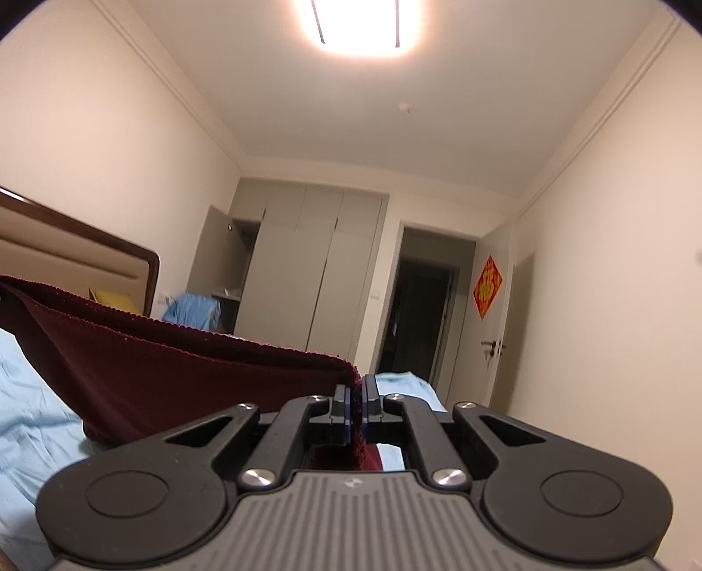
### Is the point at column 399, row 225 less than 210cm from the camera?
no

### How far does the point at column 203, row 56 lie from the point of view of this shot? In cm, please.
about 182.5cm

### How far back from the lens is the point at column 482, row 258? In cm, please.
about 297.6cm

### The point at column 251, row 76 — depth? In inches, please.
about 82.9in

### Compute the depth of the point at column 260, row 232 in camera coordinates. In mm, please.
about 3460mm

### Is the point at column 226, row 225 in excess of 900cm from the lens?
no

